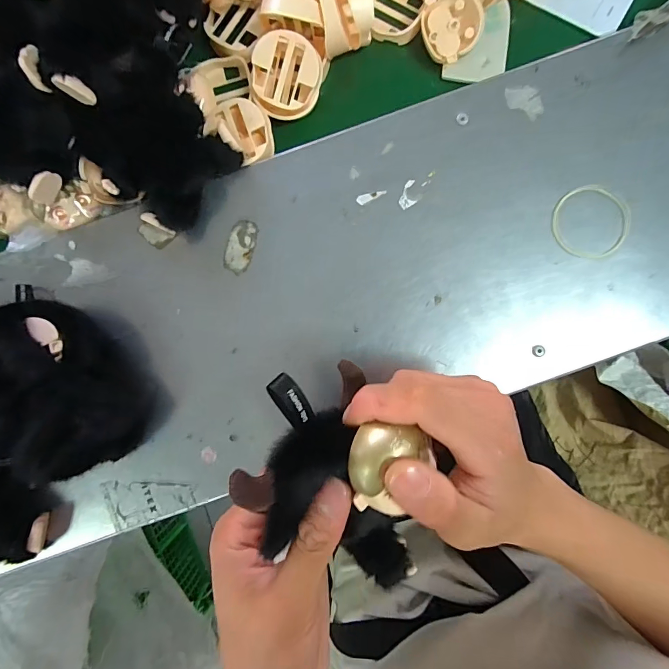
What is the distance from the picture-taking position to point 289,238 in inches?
12.13

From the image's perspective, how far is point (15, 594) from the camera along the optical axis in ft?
1.608

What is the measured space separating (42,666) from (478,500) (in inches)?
22.94

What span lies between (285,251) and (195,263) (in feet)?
0.235

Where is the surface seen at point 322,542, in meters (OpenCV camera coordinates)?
(-0.006, 0.099, 0.189)

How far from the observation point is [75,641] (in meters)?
0.485

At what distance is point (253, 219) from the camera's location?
0.313m

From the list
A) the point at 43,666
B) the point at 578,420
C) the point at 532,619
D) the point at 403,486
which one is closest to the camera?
the point at 403,486

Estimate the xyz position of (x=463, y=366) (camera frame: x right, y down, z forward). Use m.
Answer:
(0.098, 0.024, 0.298)

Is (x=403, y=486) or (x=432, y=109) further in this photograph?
(x=432, y=109)

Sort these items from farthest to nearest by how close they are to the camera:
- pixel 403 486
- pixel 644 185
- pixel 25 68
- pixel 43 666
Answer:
pixel 43 666, pixel 644 185, pixel 25 68, pixel 403 486

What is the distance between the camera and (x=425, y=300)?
30.3 centimetres

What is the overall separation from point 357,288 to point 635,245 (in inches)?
8.39

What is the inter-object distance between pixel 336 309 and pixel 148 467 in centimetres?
18.9

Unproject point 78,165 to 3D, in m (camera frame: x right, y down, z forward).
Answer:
(-0.204, -0.135, 0.315)

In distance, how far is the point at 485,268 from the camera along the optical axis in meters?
0.302

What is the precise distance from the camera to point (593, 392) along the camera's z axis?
0.640 m

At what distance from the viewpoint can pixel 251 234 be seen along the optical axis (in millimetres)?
312

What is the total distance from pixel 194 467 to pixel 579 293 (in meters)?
0.325

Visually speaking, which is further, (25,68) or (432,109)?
(432,109)

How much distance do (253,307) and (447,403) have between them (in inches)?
7.13

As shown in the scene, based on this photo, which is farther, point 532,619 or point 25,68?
point 532,619

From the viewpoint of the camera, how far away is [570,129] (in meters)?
0.299
